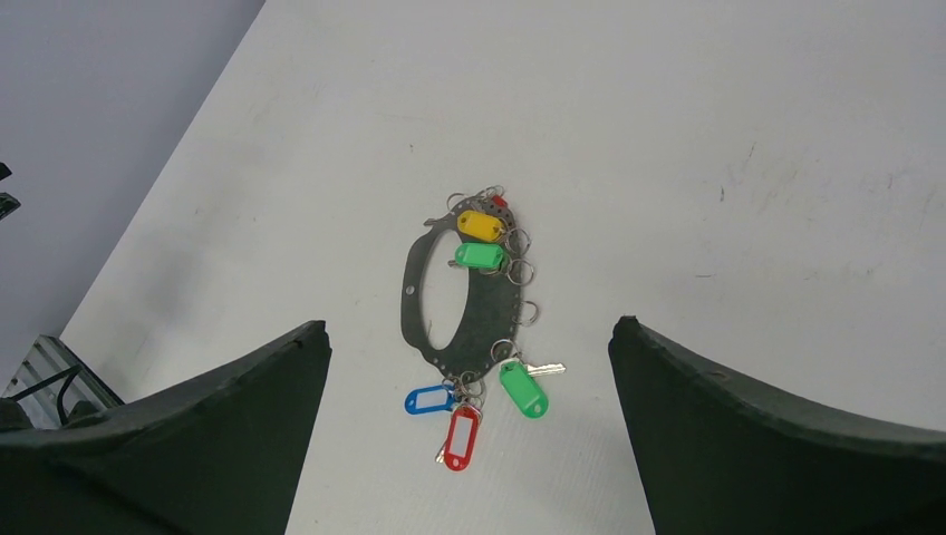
(1) The thin green-tagged key at pixel <520, 385> sits on which side of the fingers, left or right? Return JSON.
Solution: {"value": "right"}
(2) How big is the gap between the gripper tips and the green tag at pixel <478, 255> in mm? Return JSON.
Solution: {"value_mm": 282}
(3) Where along the depth axis is the thin green-tagged key at pixel <520, 385>, counting from the camera in mm? Return JSON.
Solution: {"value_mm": 374}
(4) Would the gripper have to move left or right to meet the blue tag at pixel <428, 400>? Return JSON.
Solution: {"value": "left"}
(5) The red tag at pixel <464, 420> — how far ahead of the fingertips along the approach axis in mm? Return JSON.
Solution: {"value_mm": 73}
(6) Which way, and how far, should the hand shift sideways to be centered on the red tag at pixel <464, 420> in mm? Return JSON. Positive means right.
Solution: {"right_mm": -6}
